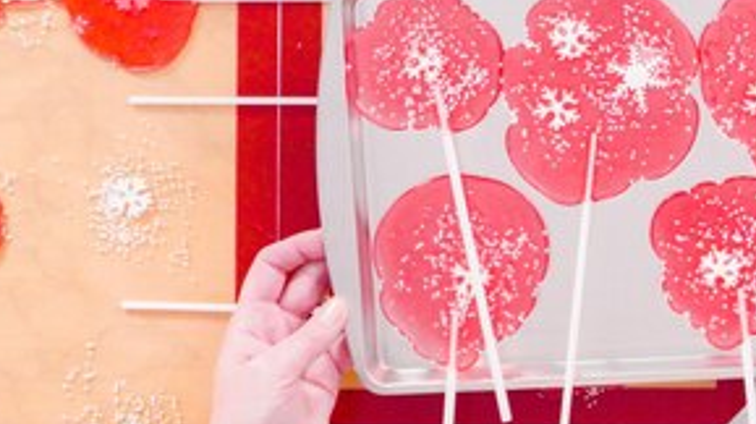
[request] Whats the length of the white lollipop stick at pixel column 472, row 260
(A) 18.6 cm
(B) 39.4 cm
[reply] (A)
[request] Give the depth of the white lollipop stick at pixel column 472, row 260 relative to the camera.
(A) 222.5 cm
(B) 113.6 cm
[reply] (B)
